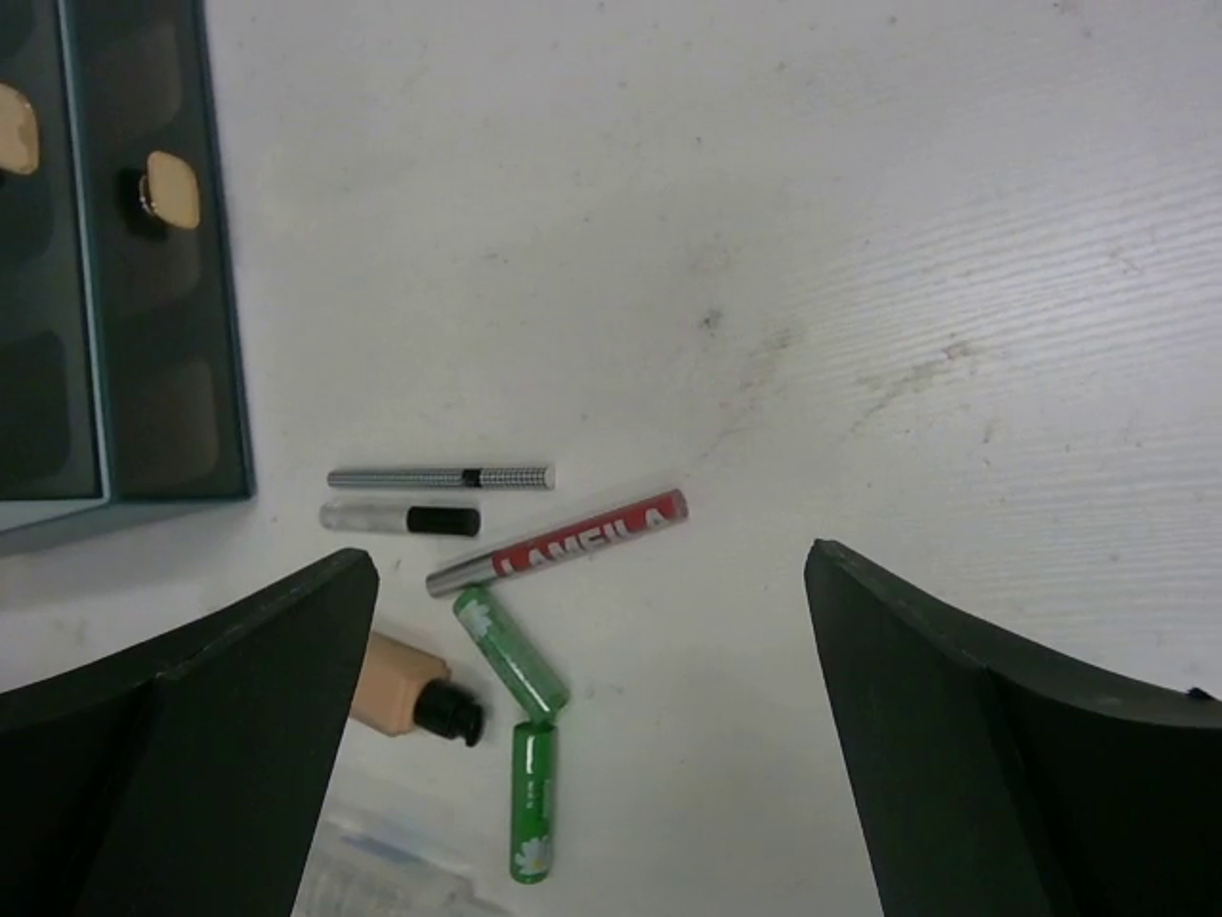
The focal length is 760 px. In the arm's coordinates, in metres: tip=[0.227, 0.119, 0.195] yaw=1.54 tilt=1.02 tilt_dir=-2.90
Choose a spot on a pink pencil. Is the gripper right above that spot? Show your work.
Pink pencil: at (566, 541)
Where the gripper would land: (778, 545)
Error right in the picture ≈ -0.090 m
Error up in the picture ≈ 0.002 m
Picture right, in the arm's axes = (cos(yaw), sin(yaw)) = (cos(1.54), sin(1.54)) = (0.031, 1.000)
Picture up, in the arm's axes = (-sin(yaw), cos(yaw)) = (-1.000, 0.031)
Move = error right · picture right + error up · picture up = -0.090 · (0.031, 1.000) + 0.002 · (-1.000, 0.031) = (-0.005, -0.090) m
New position = tip + move = (0.227, 0.119) + (-0.005, -0.090) = (0.222, 0.029) m
Distance to move = √((-0.005)² + (-0.090)²) = 0.090 m
Lined up (within 0.02 m)? 0.090 ≥ 0.02, so no
